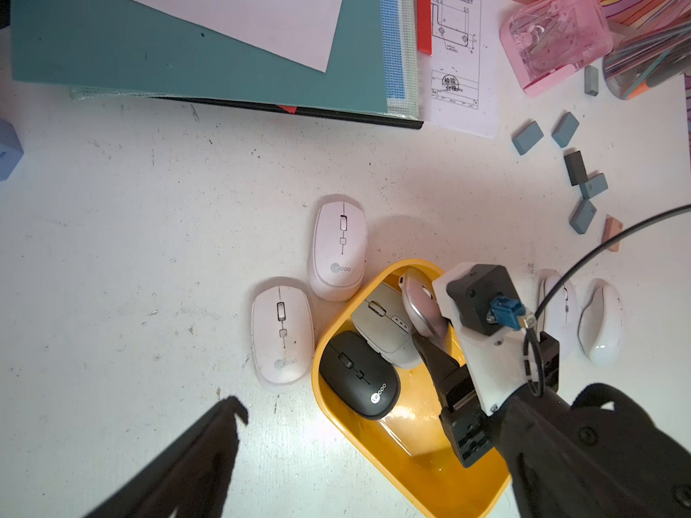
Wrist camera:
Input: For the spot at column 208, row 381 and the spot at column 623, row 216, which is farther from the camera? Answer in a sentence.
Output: Between the spot at column 208, row 381 and the spot at column 623, row 216, the greater distance from the camera belongs to the spot at column 623, row 216.
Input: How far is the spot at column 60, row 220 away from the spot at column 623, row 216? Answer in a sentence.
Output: Between the spot at column 60, row 220 and the spot at column 623, row 216, the distance is 719 millimetres.
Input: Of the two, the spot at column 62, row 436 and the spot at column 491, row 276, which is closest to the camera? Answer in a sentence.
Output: Of the spot at column 62, row 436 and the spot at column 491, row 276, the one in front from the camera's view is the spot at column 491, row 276.
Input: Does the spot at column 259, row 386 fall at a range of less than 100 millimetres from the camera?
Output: No.
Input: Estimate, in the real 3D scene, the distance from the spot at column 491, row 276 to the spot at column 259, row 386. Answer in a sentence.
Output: Going straight from the spot at column 491, row 276 to the spot at column 259, row 386 covers 246 millimetres.
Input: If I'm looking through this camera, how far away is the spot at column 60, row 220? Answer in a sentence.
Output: The z-distance from the camera to the spot at column 60, row 220 is 273 millimetres.
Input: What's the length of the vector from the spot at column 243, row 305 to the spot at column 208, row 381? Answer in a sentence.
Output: From the spot at column 243, row 305 to the spot at column 208, row 381 it is 75 millimetres.
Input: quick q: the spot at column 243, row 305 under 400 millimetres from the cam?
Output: Yes.
